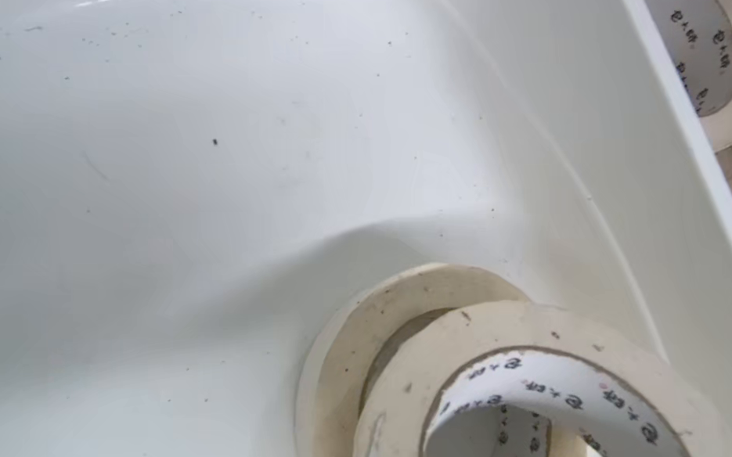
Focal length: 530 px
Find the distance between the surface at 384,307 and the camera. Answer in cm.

19.5 cm

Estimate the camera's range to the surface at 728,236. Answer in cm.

18.5 cm

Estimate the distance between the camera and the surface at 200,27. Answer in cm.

23.5 cm

